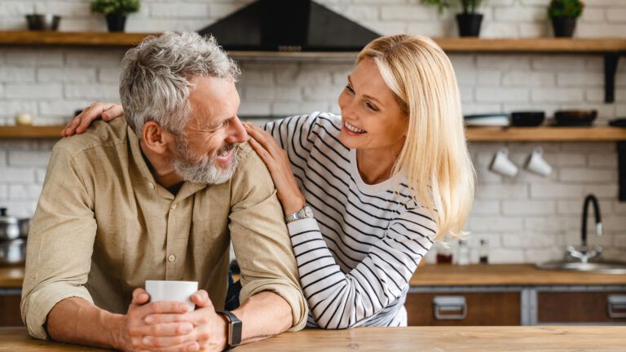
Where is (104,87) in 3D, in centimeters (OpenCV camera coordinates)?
(-113, -48, 393)

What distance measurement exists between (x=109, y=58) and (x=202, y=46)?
7.77 feet

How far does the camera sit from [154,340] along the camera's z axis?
1.37 m

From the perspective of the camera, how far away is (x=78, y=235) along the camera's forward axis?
1.68 meters

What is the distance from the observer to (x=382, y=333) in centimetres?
157

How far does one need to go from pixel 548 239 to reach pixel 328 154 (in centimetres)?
242

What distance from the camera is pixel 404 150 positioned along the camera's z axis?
191 cm

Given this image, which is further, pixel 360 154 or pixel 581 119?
pixel 581 119

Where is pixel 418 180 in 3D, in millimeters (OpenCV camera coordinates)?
(276, 12, 1891)

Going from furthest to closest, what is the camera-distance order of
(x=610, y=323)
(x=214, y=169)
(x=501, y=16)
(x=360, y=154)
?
(x=501, y=16) → (x=610, y=323) → (x=360, y=154) → (x=214, y=169)

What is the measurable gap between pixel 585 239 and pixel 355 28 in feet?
5.41

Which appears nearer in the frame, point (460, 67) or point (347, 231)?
point (347, 231)

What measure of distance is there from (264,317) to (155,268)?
1.42 feet

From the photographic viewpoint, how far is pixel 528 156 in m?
4.09

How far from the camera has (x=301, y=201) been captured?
1.83 meters

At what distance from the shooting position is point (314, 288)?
69.0 inches

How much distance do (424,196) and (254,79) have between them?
2.27 m

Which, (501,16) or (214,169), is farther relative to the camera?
(501,16)

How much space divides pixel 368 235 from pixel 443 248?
204 cm

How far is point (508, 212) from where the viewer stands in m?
4.10

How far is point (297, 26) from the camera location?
11.7 ft

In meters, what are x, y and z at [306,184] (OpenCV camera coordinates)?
(-0.02, 0.03, 2.11)

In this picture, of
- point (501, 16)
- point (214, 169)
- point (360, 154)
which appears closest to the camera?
point (214, 169)
